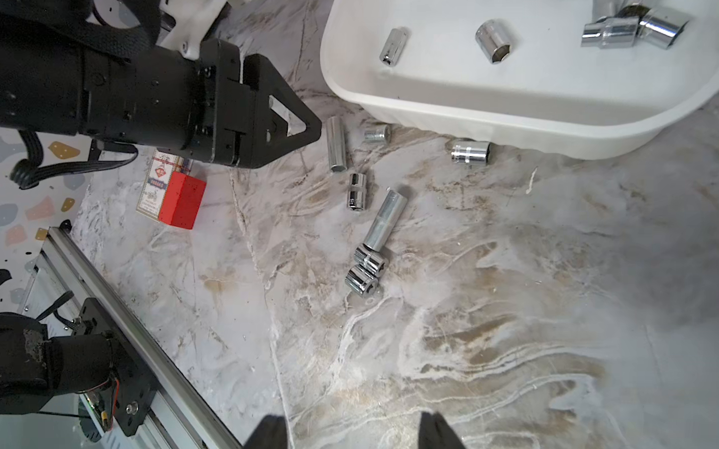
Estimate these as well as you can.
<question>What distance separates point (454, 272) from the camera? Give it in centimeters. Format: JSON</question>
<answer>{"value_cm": 26}</answer>
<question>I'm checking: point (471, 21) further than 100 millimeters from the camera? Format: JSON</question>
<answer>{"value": true}</answer>
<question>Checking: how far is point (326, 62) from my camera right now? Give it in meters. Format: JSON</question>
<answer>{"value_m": 0.27}</answer>
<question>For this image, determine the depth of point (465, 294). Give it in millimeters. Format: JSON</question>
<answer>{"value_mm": 253}</answer>
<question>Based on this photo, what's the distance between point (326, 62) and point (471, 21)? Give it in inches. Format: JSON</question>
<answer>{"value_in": 5}</answer>
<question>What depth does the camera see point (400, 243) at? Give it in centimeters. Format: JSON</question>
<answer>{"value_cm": 29}</answer>
